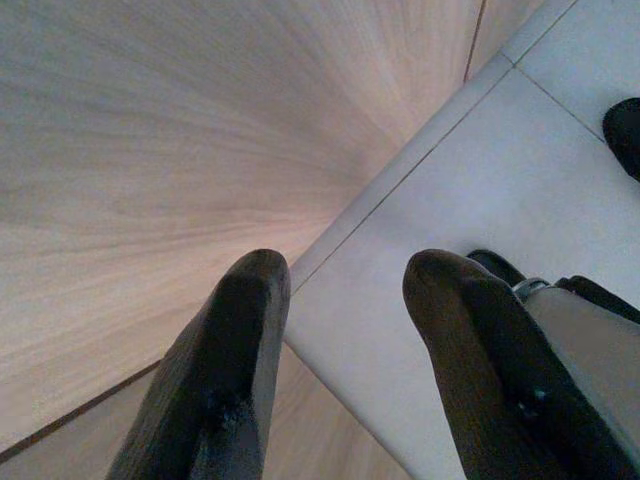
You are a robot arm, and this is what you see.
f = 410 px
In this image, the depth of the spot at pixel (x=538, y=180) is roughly 24.2 inches.
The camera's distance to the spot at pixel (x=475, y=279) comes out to 3.0 inches.
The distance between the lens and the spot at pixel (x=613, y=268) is 23.5 inches.
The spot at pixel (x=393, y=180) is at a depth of 26.3 inches.
